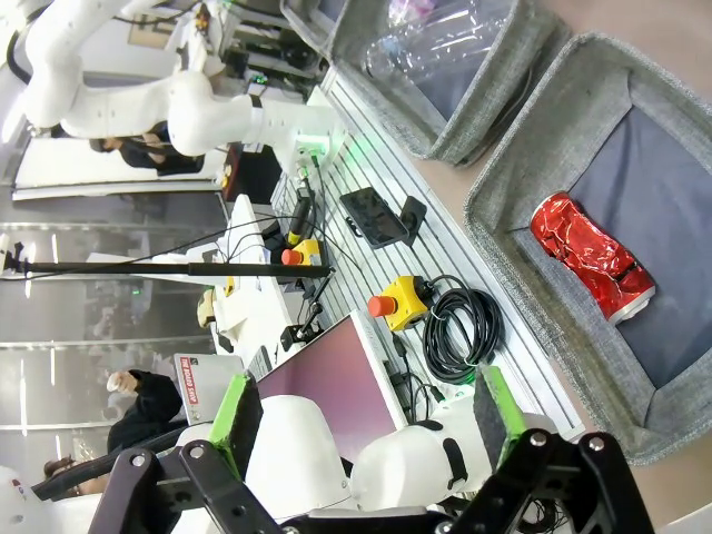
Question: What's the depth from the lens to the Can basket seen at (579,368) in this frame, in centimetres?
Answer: Roughly 29.1 centimetres.

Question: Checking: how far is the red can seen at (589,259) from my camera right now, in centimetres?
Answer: Approximately 30.6 centimetres.

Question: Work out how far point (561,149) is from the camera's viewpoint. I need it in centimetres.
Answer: Depth: 34.8 centimetres.

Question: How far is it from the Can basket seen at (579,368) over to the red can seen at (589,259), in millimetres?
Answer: About 92 millimetres, straight-line.

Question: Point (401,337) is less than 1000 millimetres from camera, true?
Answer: Yes.

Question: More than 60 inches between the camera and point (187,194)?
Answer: Yes.

